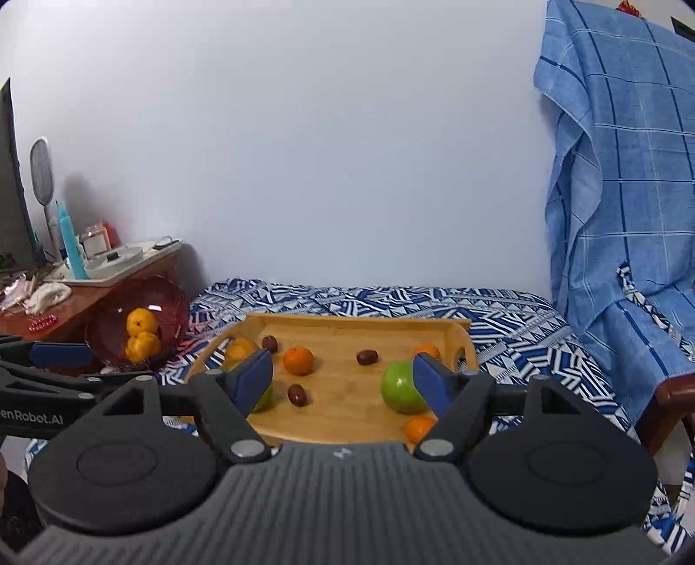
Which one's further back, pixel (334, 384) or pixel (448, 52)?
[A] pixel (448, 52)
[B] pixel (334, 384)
A
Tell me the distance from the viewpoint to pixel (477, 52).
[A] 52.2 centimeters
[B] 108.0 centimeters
A
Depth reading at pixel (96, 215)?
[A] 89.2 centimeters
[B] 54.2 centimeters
A
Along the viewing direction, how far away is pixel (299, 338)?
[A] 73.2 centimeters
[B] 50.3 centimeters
B
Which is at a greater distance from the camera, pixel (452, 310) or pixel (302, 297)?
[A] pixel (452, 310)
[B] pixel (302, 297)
B
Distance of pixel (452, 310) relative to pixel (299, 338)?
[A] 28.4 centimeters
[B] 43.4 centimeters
A
